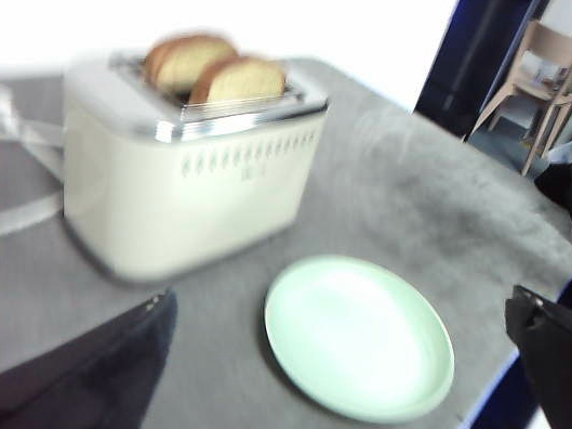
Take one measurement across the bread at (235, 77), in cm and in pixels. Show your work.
Actual size ≈ 3.7 cm
Opposite edges: (234, 58), (238, 99)
Size in pixels = sqrt((238 - 234)^2 + (99 - 58)^2) = 41 px
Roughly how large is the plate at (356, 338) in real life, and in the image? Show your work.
Actual size ≈ 20.4 cm
Opposite edges: (268, 294), (450, 385)
Size in pixels = sqrt((450 - 268)^2 + (385 - 294)^2) = 203 px
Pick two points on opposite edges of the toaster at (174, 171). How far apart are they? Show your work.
Actual size ≈ 24.6 cm
Opposite edges: (64, 165), (306, 179)
Size in pixels = sqrt((306 - 64)^2 + (179 - 165)^2) = 242 px
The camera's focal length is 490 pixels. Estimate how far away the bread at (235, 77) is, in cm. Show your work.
Distance from the camera = focal length * actual size / size in pixels = 490 * 3.7 / 41 = 44.2 cm
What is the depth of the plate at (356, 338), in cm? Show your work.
Distance from the camera = focal length * actual size / size in pixels = 490 * 20.4 / 203 = 49.2 cm
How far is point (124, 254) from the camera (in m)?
0.458
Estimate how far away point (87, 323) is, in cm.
44.2
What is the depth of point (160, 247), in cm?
46.3
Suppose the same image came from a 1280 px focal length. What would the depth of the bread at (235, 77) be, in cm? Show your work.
Distance from the camera = focal length * actual size / size in pixels = 1280 * 3.7 / 41 = 115.5 cm
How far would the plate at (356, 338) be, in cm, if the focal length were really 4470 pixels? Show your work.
Distance from the camera = focal length * actual size / size in pixels = 4470 * 20.4 / 203 = 449.2 cm
